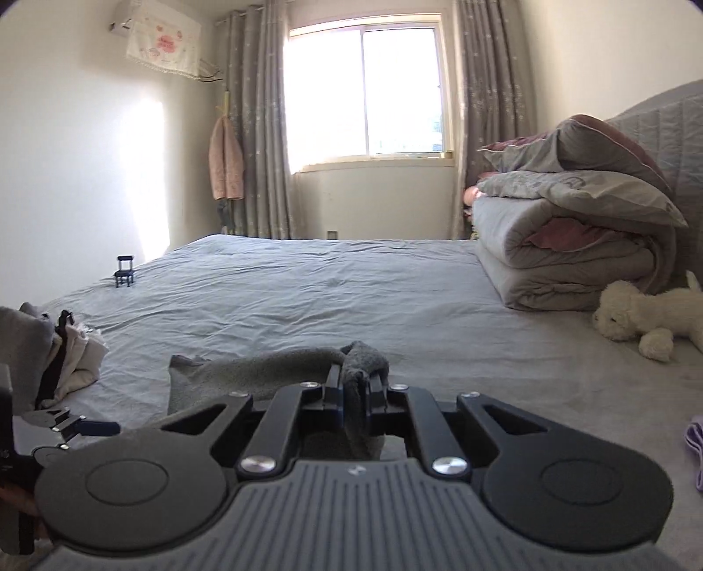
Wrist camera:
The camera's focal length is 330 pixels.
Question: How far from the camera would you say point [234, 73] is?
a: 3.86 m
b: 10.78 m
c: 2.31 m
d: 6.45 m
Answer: c: 2.31 m

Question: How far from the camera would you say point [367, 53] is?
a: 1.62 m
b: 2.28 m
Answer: b: 2.28 m

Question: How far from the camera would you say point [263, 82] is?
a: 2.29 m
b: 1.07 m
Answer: a: 2.29 m

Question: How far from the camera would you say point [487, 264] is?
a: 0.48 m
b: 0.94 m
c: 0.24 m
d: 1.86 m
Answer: b: 0.94 m

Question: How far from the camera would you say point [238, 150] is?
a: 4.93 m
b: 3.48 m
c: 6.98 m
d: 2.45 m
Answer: d: 2.45 m

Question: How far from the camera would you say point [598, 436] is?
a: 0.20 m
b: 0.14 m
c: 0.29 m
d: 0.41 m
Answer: c: 0.29 m

